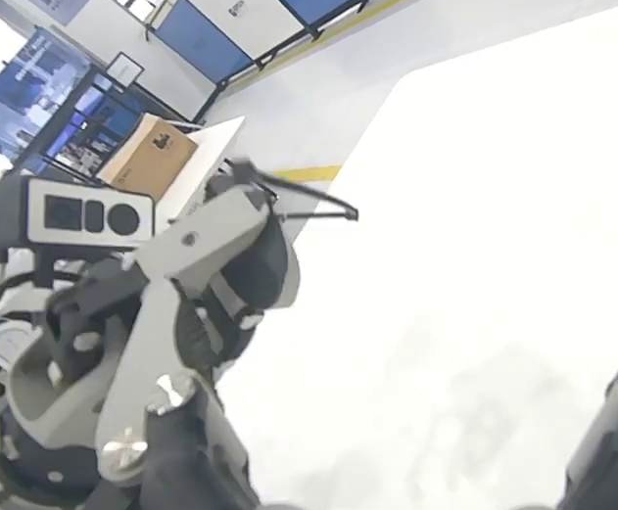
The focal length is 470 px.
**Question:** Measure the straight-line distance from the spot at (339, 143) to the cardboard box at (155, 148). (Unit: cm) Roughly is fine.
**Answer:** 92 cm

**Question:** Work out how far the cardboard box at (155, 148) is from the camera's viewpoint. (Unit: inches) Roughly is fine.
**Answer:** 68 in

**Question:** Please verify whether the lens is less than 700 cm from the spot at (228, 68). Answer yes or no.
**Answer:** yes

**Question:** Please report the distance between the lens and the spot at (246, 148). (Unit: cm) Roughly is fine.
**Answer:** 352 cm

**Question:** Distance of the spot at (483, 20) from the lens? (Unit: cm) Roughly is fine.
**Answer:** 184 cm

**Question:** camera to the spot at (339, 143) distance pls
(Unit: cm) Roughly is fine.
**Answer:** 230 cm

